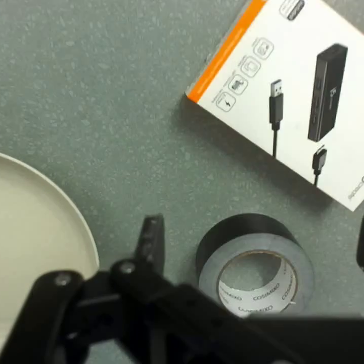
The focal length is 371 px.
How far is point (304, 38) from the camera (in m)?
0.31
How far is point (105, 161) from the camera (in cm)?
38.0
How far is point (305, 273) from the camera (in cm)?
36.6
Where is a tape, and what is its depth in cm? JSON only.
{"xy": [246, 227], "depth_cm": 36.7}
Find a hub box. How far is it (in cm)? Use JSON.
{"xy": [358, 90], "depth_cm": 32.3}
